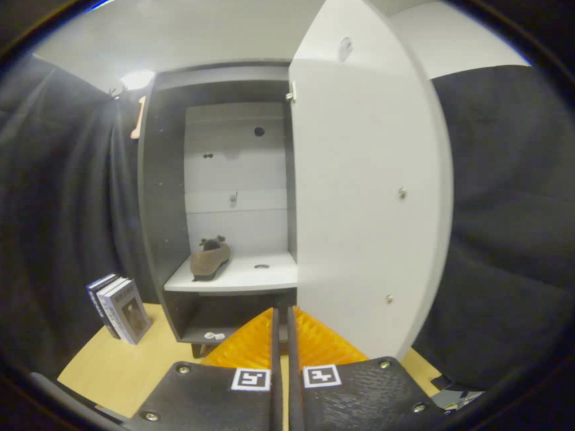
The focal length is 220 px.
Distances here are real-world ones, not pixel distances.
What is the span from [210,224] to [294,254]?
0.305 metres

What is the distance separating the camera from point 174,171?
568 mm

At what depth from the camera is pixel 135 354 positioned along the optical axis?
434mm

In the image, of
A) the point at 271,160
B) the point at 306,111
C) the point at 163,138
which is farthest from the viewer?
the point at 271,160

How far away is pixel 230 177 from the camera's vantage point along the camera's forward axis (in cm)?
69.4

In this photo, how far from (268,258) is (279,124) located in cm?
51.8

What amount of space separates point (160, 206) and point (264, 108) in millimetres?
516

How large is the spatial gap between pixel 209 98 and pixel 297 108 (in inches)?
13.93

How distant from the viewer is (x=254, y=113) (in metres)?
0.686

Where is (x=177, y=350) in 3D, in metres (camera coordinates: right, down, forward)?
(-0.358, 0.505, 0.515)

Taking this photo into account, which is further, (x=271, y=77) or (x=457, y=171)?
(x=457, y=171)

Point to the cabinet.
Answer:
(162, 196)

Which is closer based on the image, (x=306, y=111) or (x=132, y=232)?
(x=306, y=111)

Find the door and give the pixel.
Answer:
[368,176]

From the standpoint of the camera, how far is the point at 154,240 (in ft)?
1.371

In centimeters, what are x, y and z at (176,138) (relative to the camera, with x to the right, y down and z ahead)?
(-33.9, -27.7, 57.8)

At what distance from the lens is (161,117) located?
0.450m

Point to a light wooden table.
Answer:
[128, 369]

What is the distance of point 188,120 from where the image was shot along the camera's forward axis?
2.121 feet

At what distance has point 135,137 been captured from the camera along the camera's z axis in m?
0.843
